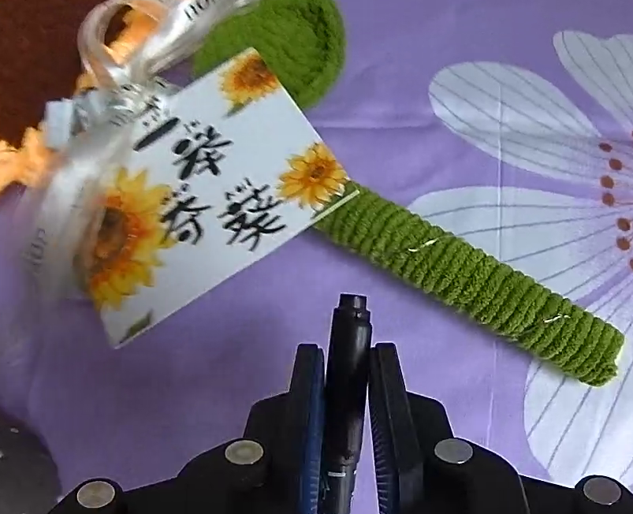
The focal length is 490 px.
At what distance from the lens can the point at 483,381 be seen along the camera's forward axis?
0.159 metres

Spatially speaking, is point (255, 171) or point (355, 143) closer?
point (255, 171)

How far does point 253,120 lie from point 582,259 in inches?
5.54

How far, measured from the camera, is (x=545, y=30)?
222mm

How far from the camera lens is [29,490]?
0.145 metres

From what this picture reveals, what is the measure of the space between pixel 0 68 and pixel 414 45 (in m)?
0.220

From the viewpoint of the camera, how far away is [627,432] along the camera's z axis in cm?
13.8

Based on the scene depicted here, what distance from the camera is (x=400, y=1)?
0.249m

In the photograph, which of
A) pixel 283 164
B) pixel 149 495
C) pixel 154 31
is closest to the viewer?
pixel 149 495

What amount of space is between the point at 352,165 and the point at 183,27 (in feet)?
0.339

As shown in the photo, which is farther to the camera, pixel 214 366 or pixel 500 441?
pixel 214 366

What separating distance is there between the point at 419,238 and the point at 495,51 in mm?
129

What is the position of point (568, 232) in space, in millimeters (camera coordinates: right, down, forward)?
(100, -9, 174)

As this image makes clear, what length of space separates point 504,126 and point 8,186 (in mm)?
281

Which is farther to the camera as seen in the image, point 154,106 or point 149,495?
point 154,106

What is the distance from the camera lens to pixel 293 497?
0.074 metres

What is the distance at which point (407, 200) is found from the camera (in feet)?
0.637

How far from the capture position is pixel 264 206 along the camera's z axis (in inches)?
6.82

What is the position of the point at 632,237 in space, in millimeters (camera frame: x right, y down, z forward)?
(127, -6, 167)

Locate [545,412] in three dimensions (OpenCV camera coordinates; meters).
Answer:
(0.078, 0.055, 0.149)

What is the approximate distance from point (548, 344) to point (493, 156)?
0.088 m

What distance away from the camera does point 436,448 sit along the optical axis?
3.11 inches

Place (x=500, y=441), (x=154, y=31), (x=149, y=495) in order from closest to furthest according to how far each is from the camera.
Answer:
(x=149, y=495)
(x=500, y=441)
(x=154, y=31)
